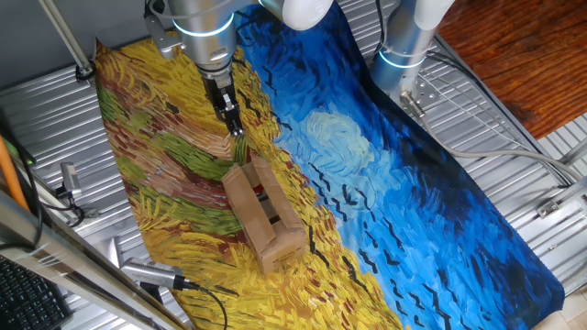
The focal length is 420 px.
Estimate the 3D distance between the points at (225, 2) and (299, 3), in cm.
12.4
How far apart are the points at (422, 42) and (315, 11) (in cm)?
46.1
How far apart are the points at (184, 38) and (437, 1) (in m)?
0.533
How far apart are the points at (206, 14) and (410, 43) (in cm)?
55.0
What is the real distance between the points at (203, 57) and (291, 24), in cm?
17.7
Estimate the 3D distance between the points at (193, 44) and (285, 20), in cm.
16.8
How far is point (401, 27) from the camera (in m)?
0.983
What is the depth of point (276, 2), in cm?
62.6
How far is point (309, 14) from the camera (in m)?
0.634
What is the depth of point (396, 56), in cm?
105.3
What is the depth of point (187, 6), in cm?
62.9
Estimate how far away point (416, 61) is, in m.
1.070
